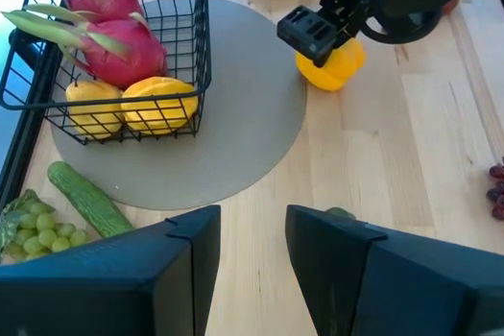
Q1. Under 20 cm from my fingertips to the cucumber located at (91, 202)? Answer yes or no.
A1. No.

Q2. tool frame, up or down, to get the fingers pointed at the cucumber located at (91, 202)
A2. Down.

